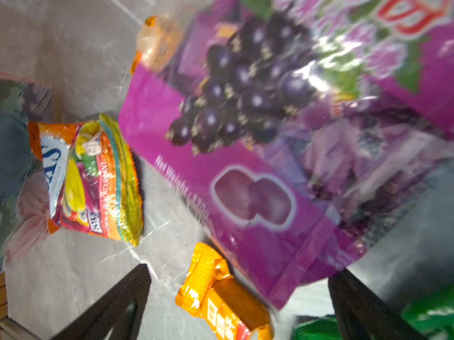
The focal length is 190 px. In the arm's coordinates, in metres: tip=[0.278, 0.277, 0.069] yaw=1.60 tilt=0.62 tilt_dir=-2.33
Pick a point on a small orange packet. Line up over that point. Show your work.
Small orange packet: at (211, 295)
Where the gripper would land: (273, 235)
Error right in the picture ~ -0.043 m
Error up in the picture ~ -0.046 m
Picture right, in the arm's axes = (cos(yaw), sin(yaw)) = (cos(1.60), sin(1.60)) = (-0.029, 1.000)
Picture up, in the arm's axes = (-sin(yaw), cos(yaw)) = (-1.000, -0.029)
Move = error right * picture right + error up * picture up = -0.043 * (-0.029, 1.000) + (-0.046) * (-1.000, -0.029) = (0.047, -0.042) m
Goal = tip + move = (0.278, 0.277) + (0.047, -0.042) = (0.325, 0.235) m
Length of the move = sqrt(0.047**2 + (-0.042)**2) = 0.063 m
Already lined up (within 0.02 m)? 0.063 >= 0.02, so no
